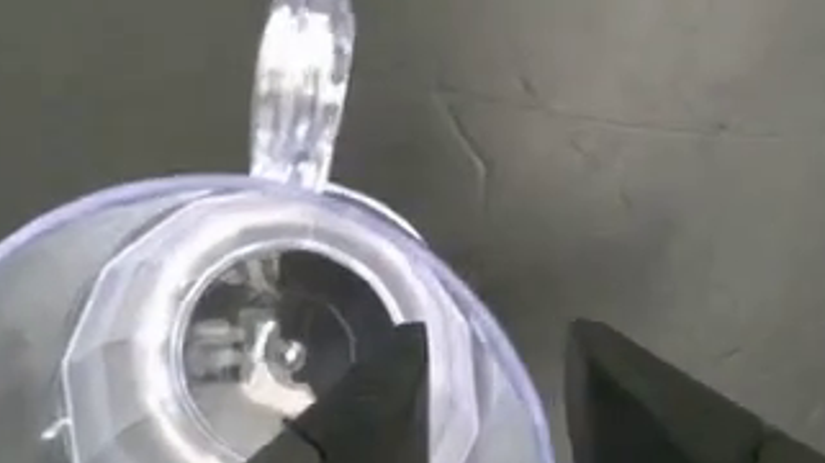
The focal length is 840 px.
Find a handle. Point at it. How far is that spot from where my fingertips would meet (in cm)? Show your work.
Where the fingertips would meet: at (496, 353), depth ≈ 10.9 cm
Handle: at (301, 70), depth ≈ 17.0 cm
Forward = object depth - fingertip depth = 17.0 - 10.9 = 6.1 cm
Right of the fingertips ≈ -3.4 cm
Down from the fingertips ≈ -4.7 cm
Distance = √(forward² + right² + down²) = √(6.1² + (-3.4)² + (-4.7)²) = 8.4 cm
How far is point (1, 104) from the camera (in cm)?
16.9
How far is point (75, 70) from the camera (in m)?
0.17
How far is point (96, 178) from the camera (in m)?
0.17
